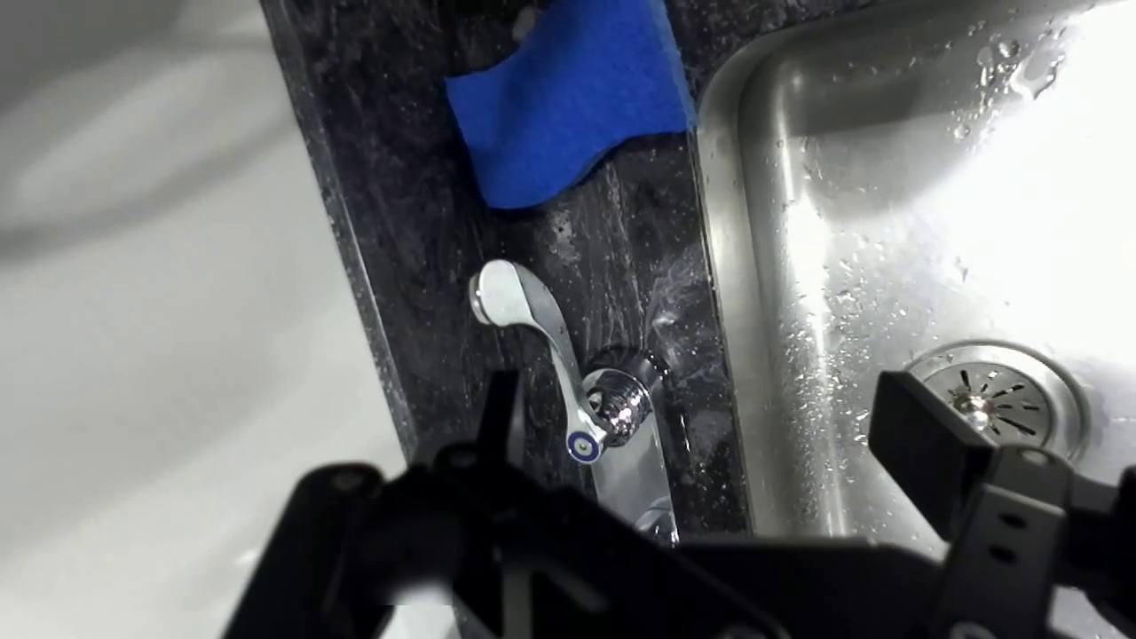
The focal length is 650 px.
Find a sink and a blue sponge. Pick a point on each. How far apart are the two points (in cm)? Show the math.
Sink: at (728, 265), depth ≈ 35.5 cm
Blue sponge: at (569, 106), depth ≈ 30.1 cm
Offset across the image ≈ 11.0 cm
Depth offset = 35.5 - 30.1 = 5.4 cm
Total distance = √(offset across the image² + depth offset²) = √(11.0² + 5.4²) = 12.3 cm
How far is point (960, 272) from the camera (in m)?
0.41
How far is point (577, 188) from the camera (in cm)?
34.0
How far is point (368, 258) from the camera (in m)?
0.28
